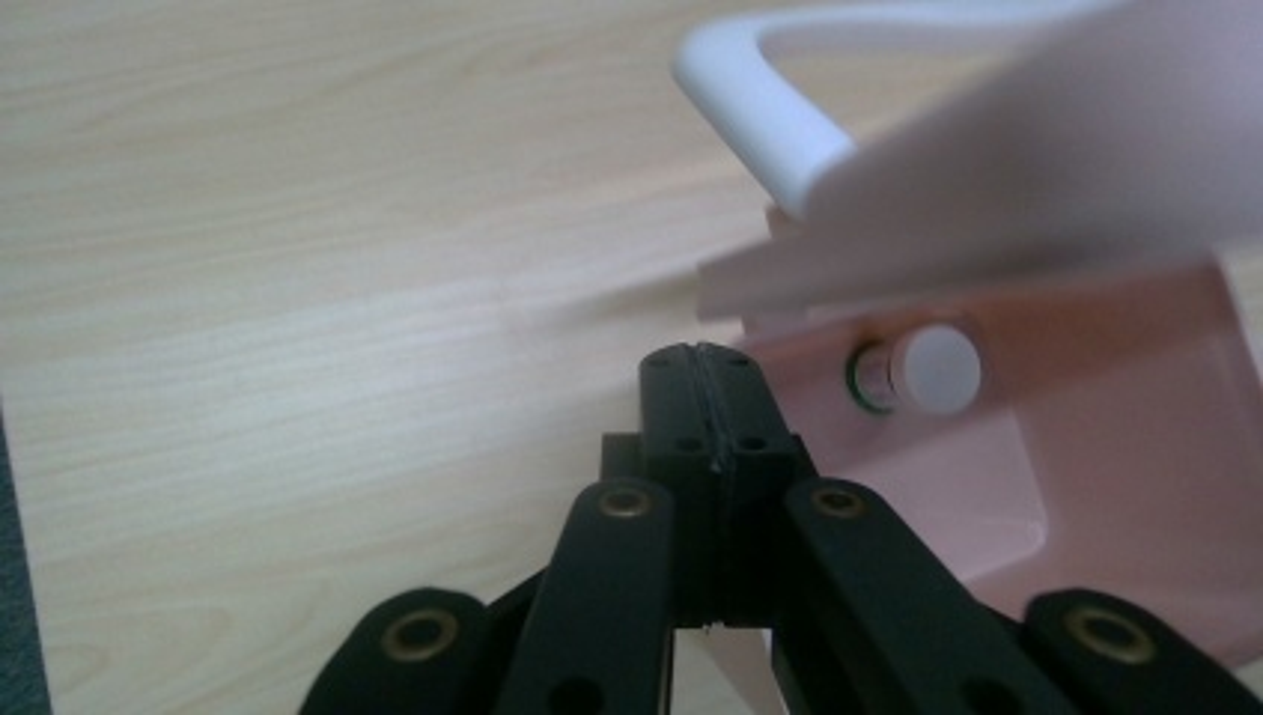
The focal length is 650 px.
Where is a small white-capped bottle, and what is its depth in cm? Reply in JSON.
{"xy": [912, 373], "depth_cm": 29.2}
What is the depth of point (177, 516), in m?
0.285
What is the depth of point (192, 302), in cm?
29.5
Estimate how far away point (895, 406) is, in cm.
35.2
